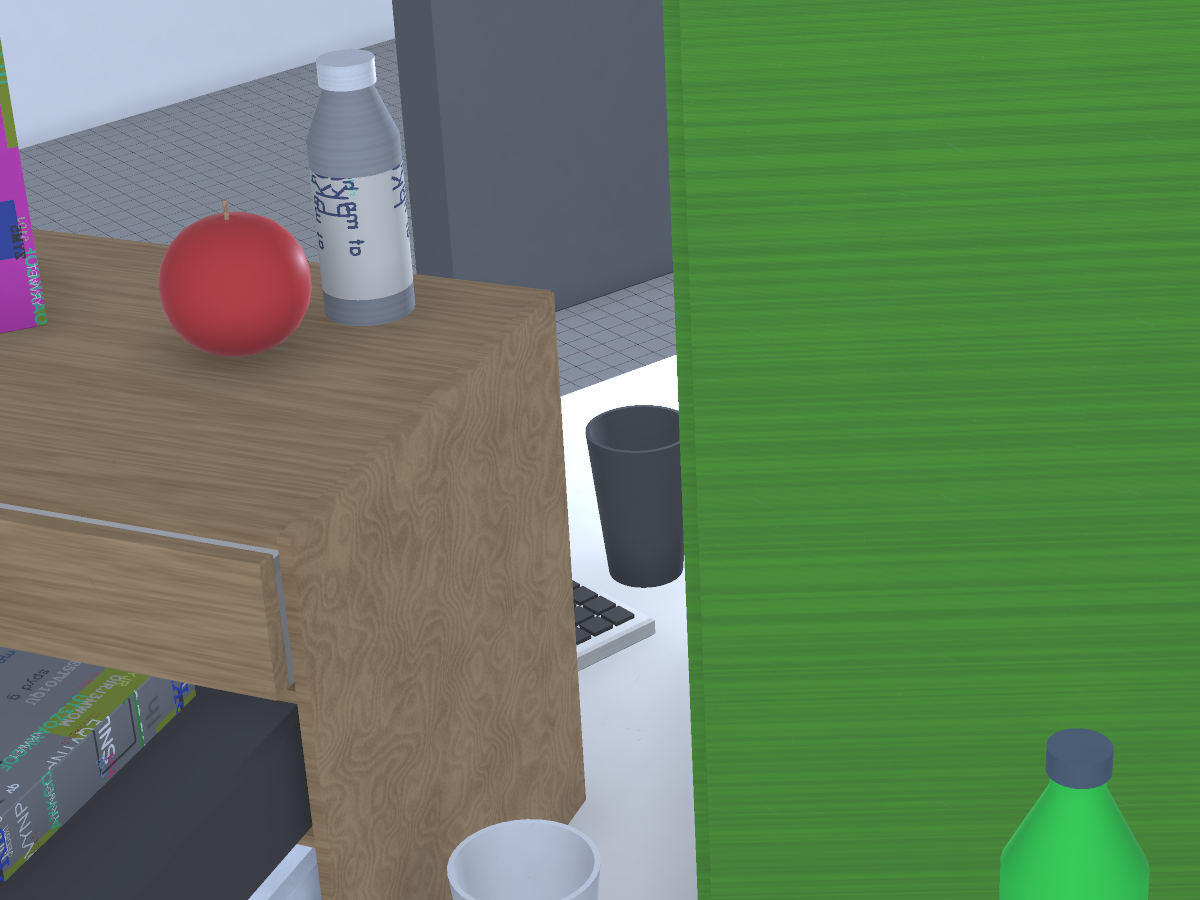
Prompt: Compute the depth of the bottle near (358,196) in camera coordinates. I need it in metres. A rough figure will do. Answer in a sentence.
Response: The range from the camera to the bottle near (358,196) is 1.2 meters.

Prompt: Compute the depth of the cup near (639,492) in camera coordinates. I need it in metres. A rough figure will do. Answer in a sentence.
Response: The range from the camera to the cup near (639,492) is 1.6 meters.

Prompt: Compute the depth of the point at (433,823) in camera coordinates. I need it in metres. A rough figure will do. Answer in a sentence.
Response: The range from the camera to the point at (433,823) is 1.3 meters.

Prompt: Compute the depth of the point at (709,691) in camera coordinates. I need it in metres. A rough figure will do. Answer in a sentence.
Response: The range from the camera to the point at (709,691) is 1.2 meters.

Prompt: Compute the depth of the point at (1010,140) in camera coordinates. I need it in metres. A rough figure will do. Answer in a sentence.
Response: The range from the camera to the point at (1010,140) is 1.1 meters.

